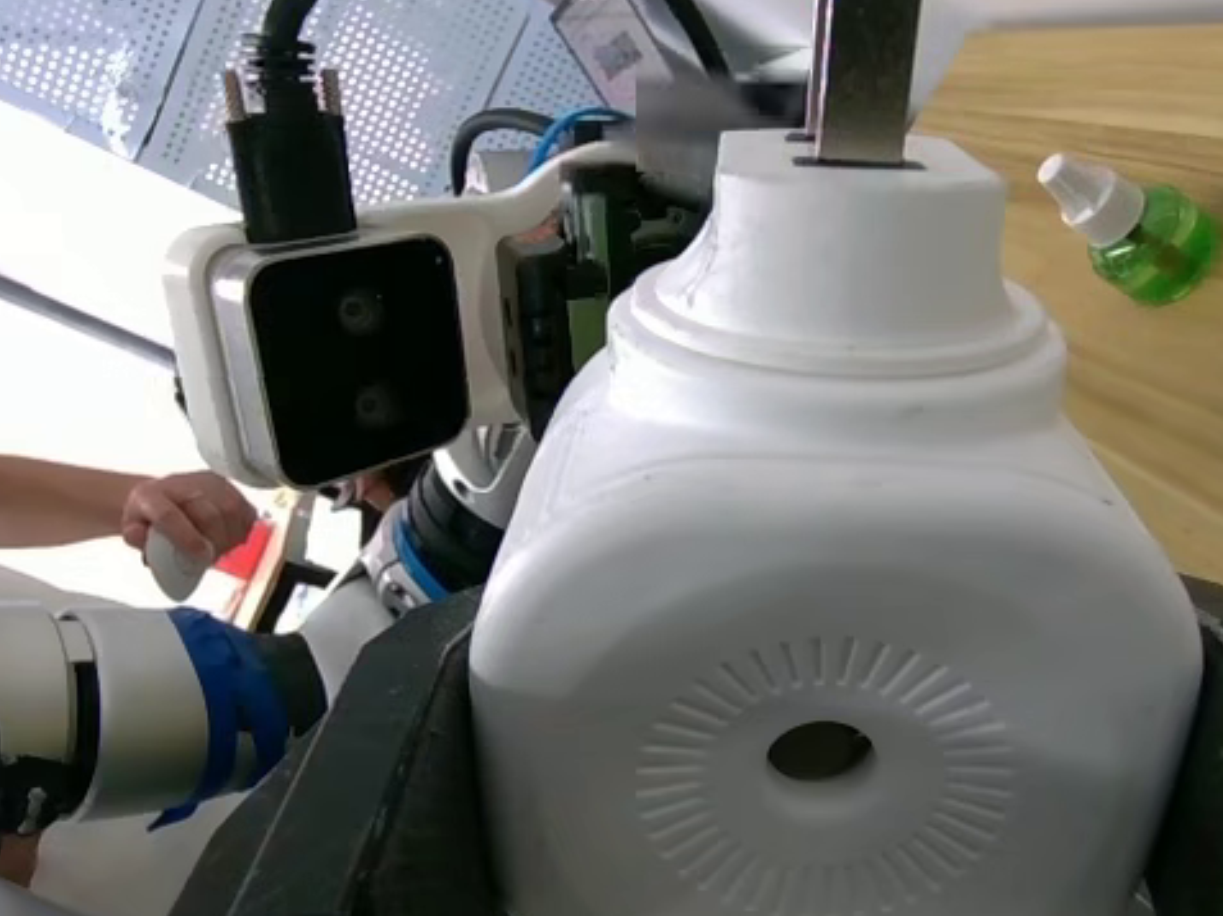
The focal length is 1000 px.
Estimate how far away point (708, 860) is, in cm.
8.3
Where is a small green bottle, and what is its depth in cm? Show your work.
Position in the image: (1155, 242)
Opposite edges: (1052, 156), (1195, 281)
Span in the image = √((1195 − 1052)² + (281 − 156)²) = 190 px
Physical span ≈ 7.7 cm
Depth = focal length × physical span / span in the image = 1000 × 7.7 / 190 = 40.5 cm
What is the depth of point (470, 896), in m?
0.078
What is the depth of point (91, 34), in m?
1.116
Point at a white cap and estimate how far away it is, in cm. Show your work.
Position in the image: (1103, 206)
Opposite edges: (1050, 159), (1131, 230)
Span in the image = √((1131 − 1050)² + (230 − 159)²) = 108 px
Physical span ≈ 4.4 cm
Depth = focal length × physical span / span in the image = 1000 × 4.4 / 108 = 40.7 cm
